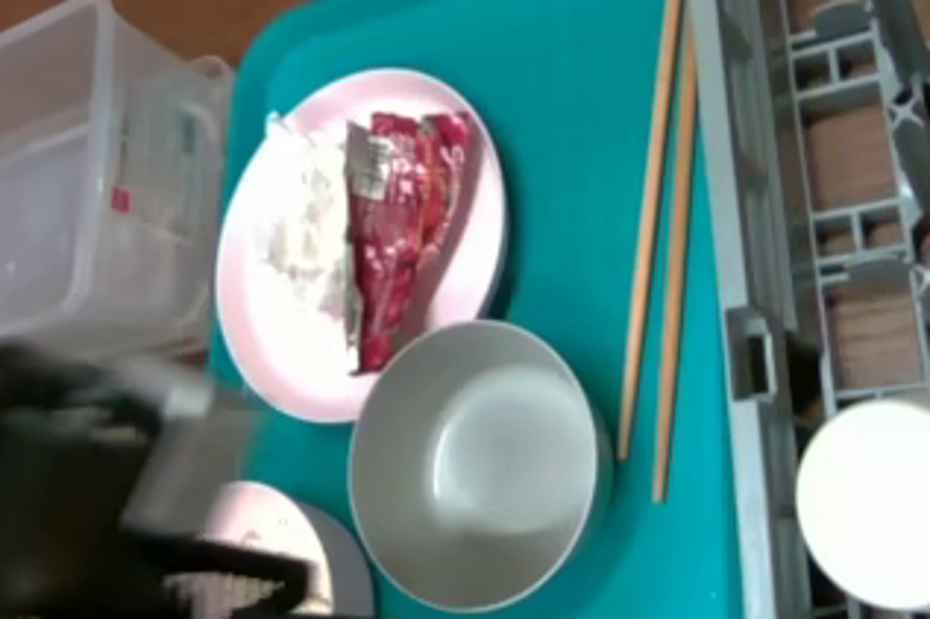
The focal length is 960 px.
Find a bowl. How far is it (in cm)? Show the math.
Position in the image: (482, 444)
Edge pixels: (376, 563), (569, 370)
Size in pixels = √((569 − 376)² + (563 − 370)²) = 273 px
True size ≈ 11.7 cm
Distance = focal length × true size ÷ size in pixels = 960 × 11.7 ÷ 273 = 41.1 cm
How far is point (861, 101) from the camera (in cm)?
38.6
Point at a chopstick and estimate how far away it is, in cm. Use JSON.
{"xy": [658, 165], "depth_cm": 42.3}
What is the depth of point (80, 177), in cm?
64.5
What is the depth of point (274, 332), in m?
0.52
